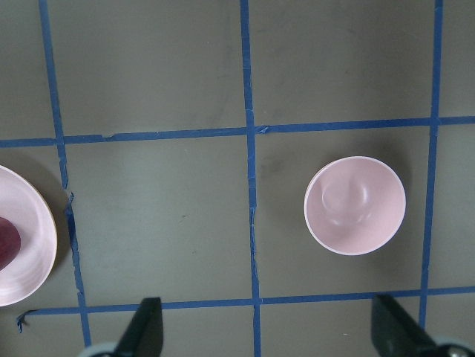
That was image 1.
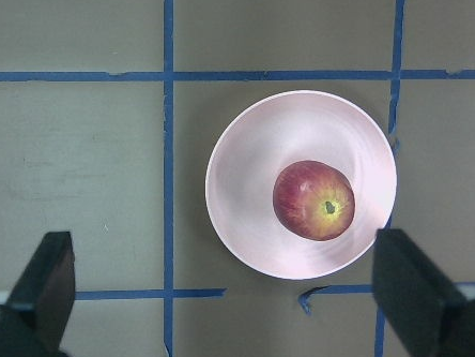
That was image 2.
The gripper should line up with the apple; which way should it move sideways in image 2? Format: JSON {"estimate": "right"}
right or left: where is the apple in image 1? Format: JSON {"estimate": "left"}
